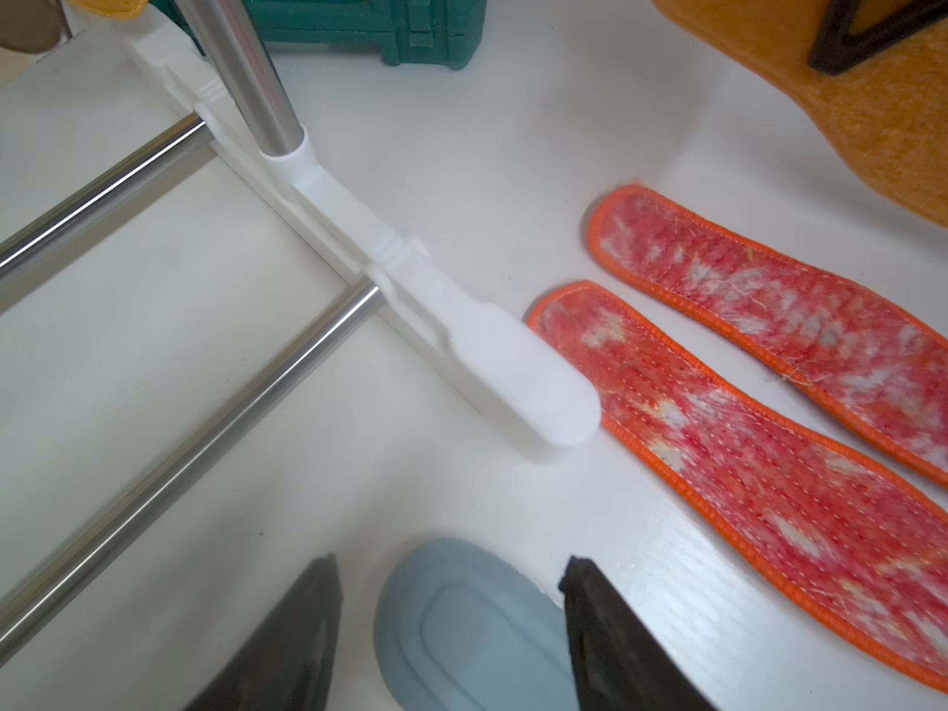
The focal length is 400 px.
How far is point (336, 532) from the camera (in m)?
0.189
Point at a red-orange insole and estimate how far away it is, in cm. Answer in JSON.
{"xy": [851, 541], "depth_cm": 17.3}
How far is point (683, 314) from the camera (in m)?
0.220
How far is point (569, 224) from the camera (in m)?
0.243
